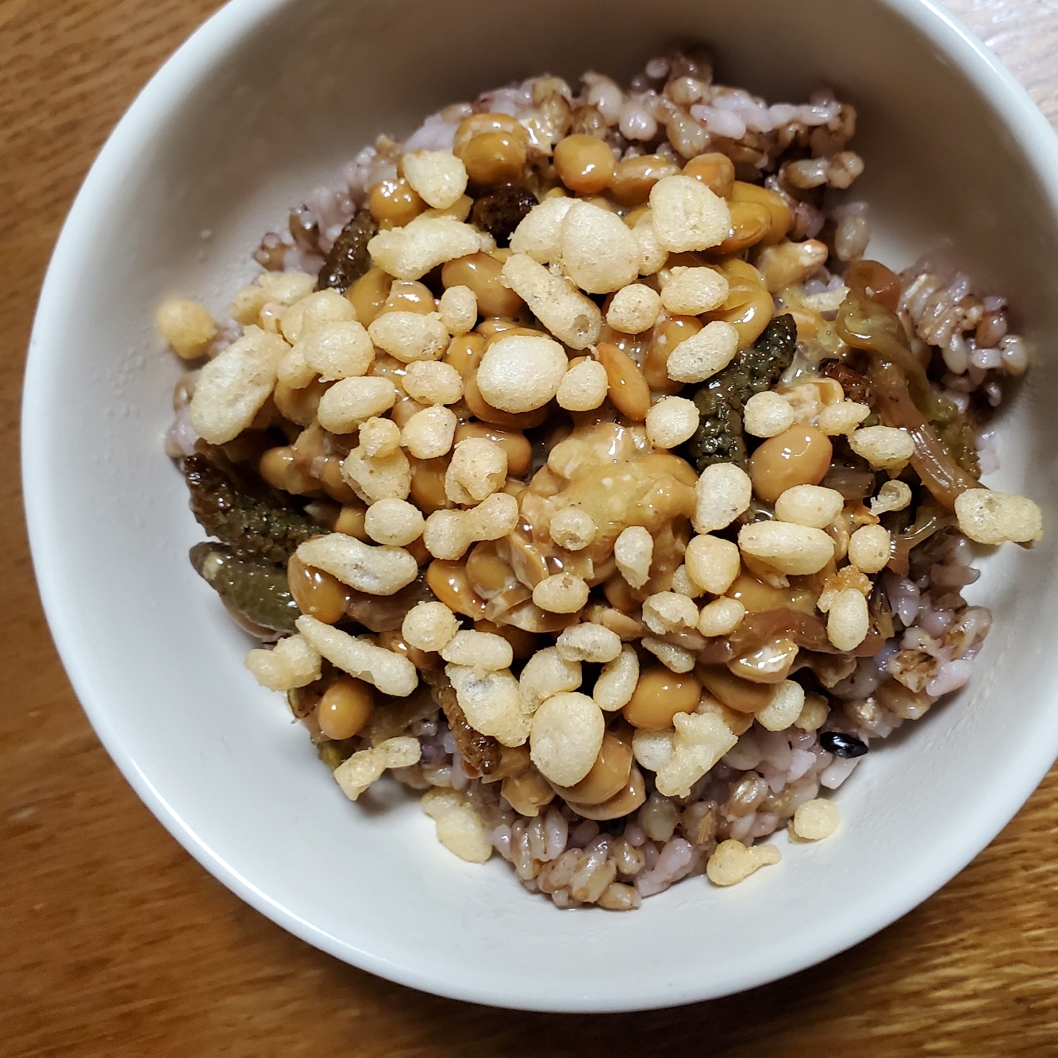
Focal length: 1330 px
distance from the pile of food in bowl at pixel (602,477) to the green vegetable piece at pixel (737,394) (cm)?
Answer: 2 cm.
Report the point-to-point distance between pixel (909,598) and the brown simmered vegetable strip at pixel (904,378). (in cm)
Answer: 3 cm.
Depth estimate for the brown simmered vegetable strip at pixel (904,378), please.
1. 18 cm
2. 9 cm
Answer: 1
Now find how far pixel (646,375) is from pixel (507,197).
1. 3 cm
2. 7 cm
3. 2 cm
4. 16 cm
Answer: 1
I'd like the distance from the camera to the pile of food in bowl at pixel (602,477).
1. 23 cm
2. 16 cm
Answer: 2
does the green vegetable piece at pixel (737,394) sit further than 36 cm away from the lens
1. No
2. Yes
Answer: 1
